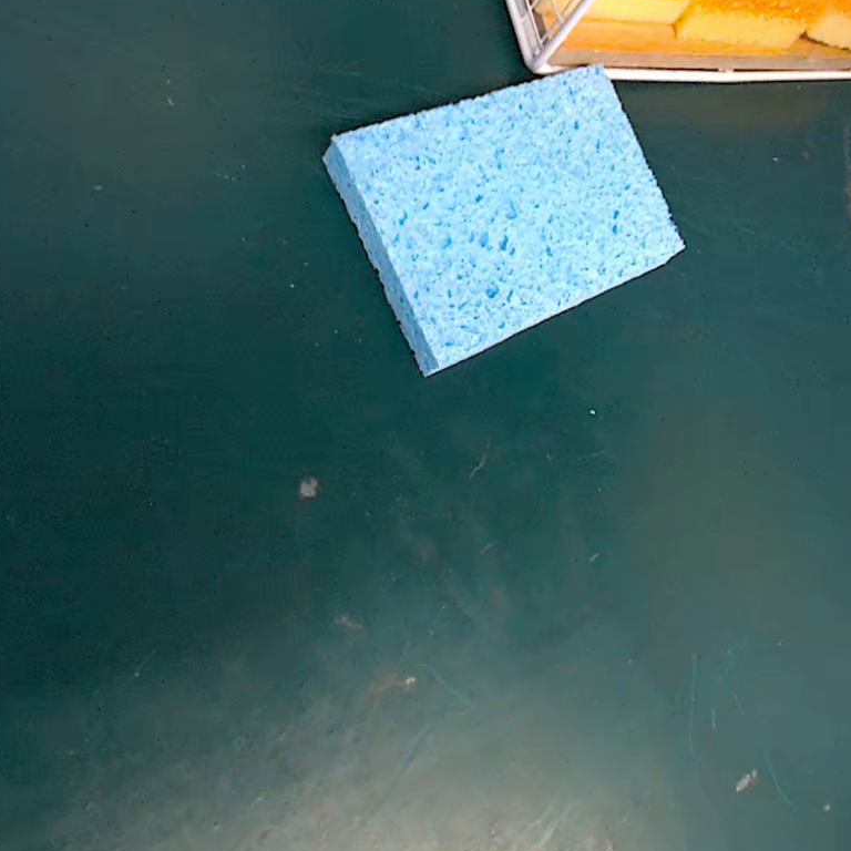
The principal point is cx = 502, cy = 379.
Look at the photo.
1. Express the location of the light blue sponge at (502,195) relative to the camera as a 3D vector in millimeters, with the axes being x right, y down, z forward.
[3, -77, 248]
